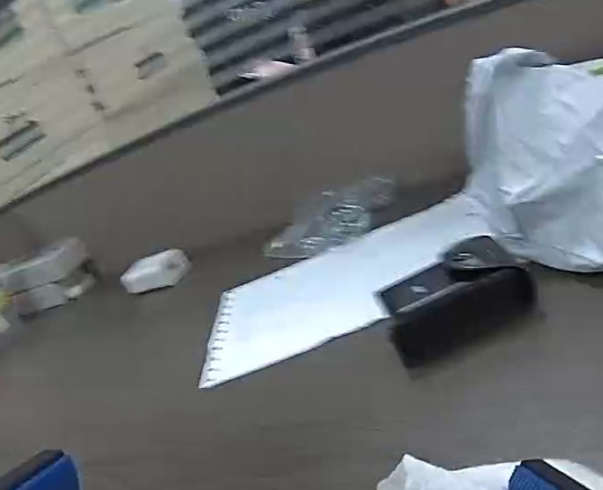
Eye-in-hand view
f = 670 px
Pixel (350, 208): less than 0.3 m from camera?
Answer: No.
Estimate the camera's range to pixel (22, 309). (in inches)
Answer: I'd say 30.4 in.
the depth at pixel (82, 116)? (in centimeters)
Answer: Somewhere near 67.4 cm.
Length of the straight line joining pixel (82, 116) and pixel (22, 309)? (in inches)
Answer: Close to 10.2 in.
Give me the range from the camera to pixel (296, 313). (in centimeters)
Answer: Estimated at 45.4 cm.
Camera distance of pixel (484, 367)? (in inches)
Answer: 12.4 in from the camera.
